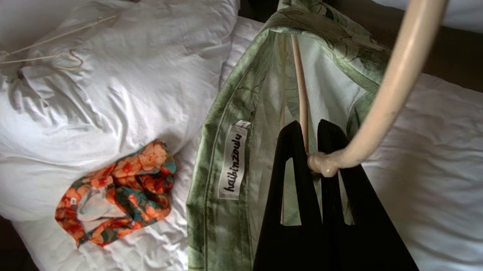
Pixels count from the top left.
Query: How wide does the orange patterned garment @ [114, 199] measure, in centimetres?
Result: 22.6
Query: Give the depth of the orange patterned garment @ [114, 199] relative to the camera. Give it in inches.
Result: 36.2
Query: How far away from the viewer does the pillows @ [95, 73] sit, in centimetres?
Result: 90.6
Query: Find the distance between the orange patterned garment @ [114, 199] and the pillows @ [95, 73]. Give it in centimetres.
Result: 37.5
